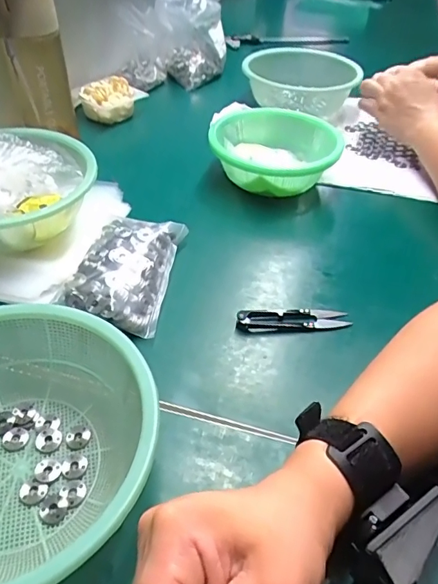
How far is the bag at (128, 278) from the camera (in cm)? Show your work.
Opposite edges: (174, 222), (136, 336)
Real size ~ 11.7 cm
Size in pixels = sqrt((174 - 136)**2 + (336 - 222)**2) = 120 px
Focal length ~ 460 px
Depth = focal length * real size / size in pixels = 460 * 11.7 / 120 = 44.9 cm
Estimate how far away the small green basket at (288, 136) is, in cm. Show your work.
Opposite edges: (208, 131), (341, 155)
Real size ~ 17.6 cm
Size in pixels = sqrt((341 - 208)**2 + (155 - 131)**2) = 135 px
Depth = focal length * real size / size in pixels = 460 * 17.6 / 135 = 60.0 cm
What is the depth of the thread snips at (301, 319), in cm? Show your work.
Opposite edges: (235, 324), (351, 322)
Real size ~ 10.6 cm
Size in pixels = sqrt((351 - 235)**2 + (324 - 322)**2) = 116 px
Depth = focal length * real size / size in pixels = 460 * 10.6 / 116 = 42.0 cm
